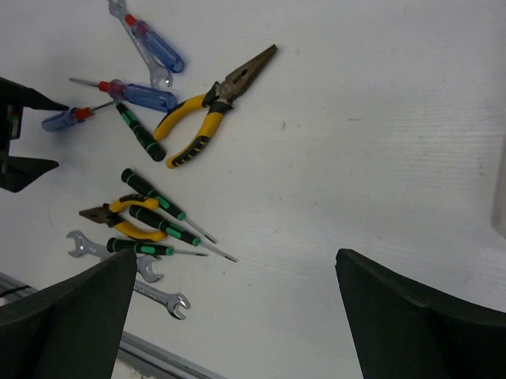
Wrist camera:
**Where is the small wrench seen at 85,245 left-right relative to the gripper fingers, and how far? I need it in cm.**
20.9 cm to the left, more or less.

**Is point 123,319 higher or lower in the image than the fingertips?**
Point 123,319 is lower in the image.

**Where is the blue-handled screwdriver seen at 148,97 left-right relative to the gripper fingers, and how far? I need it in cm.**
9.5 cm to the left, more or less.

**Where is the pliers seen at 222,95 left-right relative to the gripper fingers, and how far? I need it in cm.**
1.2 cm to the left, more or less.

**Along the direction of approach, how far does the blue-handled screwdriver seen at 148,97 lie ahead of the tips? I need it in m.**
The blue-handled screwdriver seen at 148,97: 0.252 m.

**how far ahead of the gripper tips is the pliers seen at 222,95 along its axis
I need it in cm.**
It's 21.3 cm.

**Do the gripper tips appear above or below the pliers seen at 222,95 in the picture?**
The gripper tips appear below the pliers seen at 222,95 in the picture.

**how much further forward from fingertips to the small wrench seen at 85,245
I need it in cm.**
18.4 cm forward.

